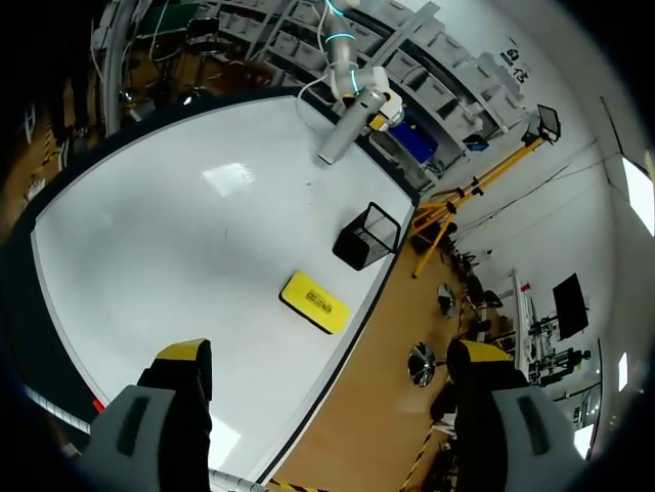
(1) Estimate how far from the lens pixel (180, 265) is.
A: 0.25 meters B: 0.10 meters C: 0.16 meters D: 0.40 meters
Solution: A: 0.25 meters
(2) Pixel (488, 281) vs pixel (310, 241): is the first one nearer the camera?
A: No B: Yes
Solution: A: No
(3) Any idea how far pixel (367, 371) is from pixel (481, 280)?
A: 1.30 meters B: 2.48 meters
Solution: B: 2.48 meters
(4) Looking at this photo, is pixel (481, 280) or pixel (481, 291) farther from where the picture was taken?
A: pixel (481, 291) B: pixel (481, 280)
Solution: B: pixel (481, 280)
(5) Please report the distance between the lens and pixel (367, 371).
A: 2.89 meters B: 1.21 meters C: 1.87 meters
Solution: B: 1.21 meters
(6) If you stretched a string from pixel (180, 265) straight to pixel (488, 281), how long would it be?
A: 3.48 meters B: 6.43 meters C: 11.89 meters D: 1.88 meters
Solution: A: 3.48 meters
